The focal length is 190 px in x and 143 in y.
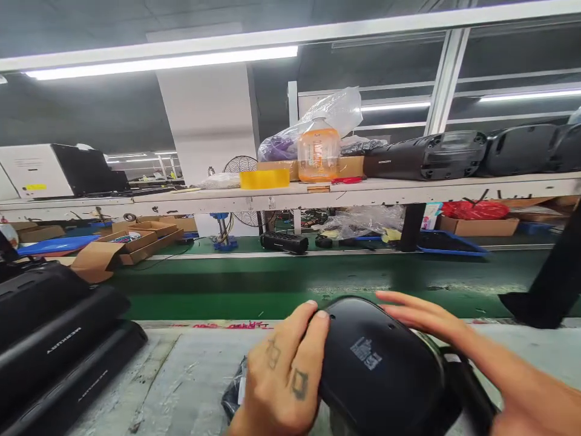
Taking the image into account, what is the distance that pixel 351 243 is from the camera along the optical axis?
1.044 metres

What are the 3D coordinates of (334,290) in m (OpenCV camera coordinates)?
(0.143, 0.320, 0.649)

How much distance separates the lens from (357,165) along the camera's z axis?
0.545m

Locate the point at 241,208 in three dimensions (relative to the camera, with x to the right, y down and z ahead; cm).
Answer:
(-10.3, -2.5, 38.5)

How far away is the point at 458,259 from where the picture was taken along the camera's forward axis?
0.935 m

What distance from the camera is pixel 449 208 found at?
4.004ft

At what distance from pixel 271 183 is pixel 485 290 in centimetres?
82.3

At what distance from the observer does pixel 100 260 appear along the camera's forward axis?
2.501ft

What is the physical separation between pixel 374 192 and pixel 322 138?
0.640 feet

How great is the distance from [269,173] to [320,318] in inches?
13.16

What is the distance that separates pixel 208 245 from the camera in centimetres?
107.6

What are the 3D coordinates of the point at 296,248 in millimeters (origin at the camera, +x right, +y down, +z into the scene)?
(22, 185, 875)

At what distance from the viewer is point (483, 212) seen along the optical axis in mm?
1190

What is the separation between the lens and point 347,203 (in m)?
0.395

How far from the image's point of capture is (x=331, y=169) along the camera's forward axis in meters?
0.459

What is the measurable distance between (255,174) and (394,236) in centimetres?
89.7
